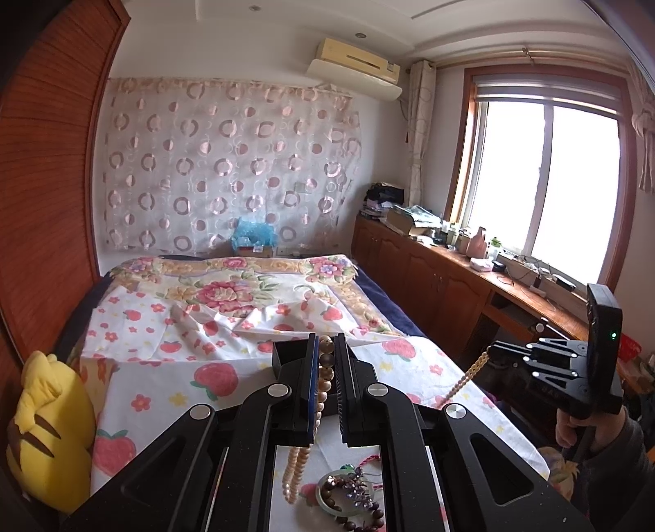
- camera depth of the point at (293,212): 2.15 m
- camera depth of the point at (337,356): 0.10 m
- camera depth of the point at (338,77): 1.66 m
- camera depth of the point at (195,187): 1.71 m
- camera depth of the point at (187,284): 1.12 m
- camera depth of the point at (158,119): 1.32 m
